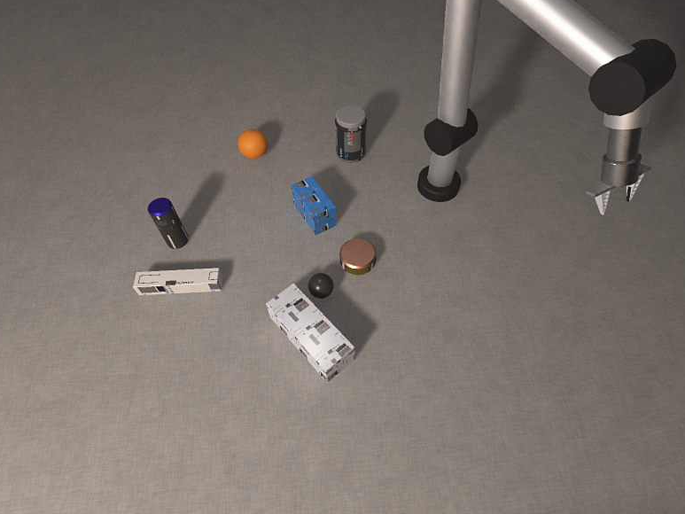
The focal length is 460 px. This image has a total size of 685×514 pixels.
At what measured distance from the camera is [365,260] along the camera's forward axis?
103.6cm

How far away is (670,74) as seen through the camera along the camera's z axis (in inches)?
26.99

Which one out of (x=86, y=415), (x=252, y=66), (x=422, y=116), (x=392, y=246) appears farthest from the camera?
(x=252, y=66)

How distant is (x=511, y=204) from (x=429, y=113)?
15.64 inches

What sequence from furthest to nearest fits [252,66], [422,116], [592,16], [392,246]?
[252,66], [422,116], [392,246], [592,16]

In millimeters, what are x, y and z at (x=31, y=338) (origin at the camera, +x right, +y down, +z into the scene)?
(-668, 176, 979)

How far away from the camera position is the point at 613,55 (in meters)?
0.679

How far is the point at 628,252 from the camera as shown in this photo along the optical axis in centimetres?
107.8

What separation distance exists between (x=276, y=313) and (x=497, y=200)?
643 millimetres

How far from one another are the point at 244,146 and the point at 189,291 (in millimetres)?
427

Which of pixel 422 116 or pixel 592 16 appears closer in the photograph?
pixel 592 16

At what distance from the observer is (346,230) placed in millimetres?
1127

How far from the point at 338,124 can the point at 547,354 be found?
73.0 cm

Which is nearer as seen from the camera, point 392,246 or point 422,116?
point 392,246

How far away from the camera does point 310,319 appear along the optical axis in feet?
3.016

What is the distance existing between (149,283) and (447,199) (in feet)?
2.440

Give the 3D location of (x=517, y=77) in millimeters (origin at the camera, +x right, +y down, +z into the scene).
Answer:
(561, -576, 1460)

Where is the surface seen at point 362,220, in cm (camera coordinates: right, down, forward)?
(5.1, -9.2, 114.5)

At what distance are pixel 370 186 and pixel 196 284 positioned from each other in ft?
1.675

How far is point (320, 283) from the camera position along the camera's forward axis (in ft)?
3.217

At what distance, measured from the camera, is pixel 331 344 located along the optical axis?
88.9 centimetres

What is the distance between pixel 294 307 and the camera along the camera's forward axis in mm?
935
